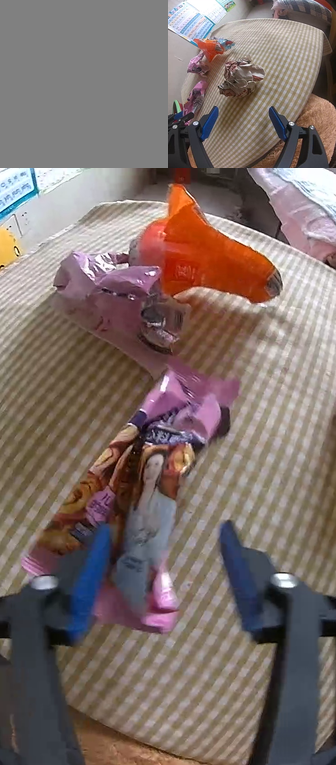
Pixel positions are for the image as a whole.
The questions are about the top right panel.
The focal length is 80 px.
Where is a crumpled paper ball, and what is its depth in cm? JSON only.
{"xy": [241, 79], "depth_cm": 12.2}
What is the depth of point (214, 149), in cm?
15.9
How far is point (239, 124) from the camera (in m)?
0.148
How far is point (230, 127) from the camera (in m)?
0.157
